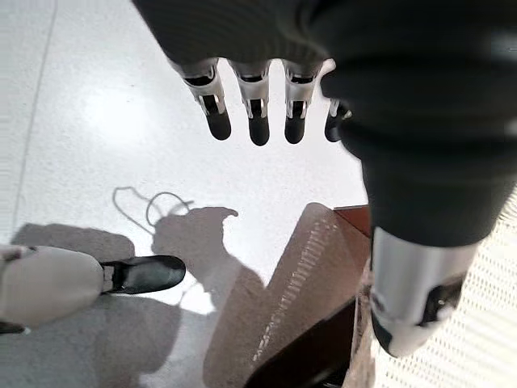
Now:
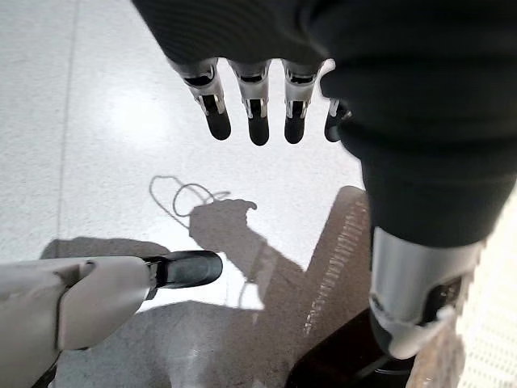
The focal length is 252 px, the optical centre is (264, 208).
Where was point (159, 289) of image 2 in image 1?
[115, 294]
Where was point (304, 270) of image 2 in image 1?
[266, 282]
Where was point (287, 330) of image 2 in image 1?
[245, 341]
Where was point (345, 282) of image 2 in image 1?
[305, 296]
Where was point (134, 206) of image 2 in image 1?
[97, 207]
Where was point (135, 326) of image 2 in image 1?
[86, 332]
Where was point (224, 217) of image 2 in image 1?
[191, 224]
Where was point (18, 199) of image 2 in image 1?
out of view
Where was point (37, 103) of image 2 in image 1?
[4, 95]
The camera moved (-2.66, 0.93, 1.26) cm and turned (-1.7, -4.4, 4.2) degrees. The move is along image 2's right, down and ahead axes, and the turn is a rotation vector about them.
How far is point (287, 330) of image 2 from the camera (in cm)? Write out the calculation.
In image 1: (245, 341)
Lens distortion: small
Without the rotation = (245, 341) rotated by (1.7, 4.4, -4.2) degrees = (274, 332)
Parallax in x = 274 - 287 = -13 px
Pixels from centre = 274 - 264 = 10 px
Depth = (focal length * move right - pixels from centre * move ahead) / parallax = (252 * (-2.66) - 10 * 1.26) / (-13) = (-670.32 - 12.6) / (-13) = -682.92 / (-13) = 52.5 cm
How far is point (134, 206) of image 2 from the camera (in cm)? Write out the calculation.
In image 1: (97, 207)
Lens distortion: small
Without the rotation = (97, 207) rotated by (1.7, 4.4, -4.2) degrees = (124, 211)
Parallax in x = 124 - 134 = -10 px
Pixels from centre = 124 - 264 = -140 px
Depth = (focal length * move right - pixels from centre * move ahead) / parallax = (252 * (-2.66) - (-140) * 1.26) / (-10) = (-670.32 - (-176.4)) / (-10) = -493.92 / (-10) = 49.4 cm
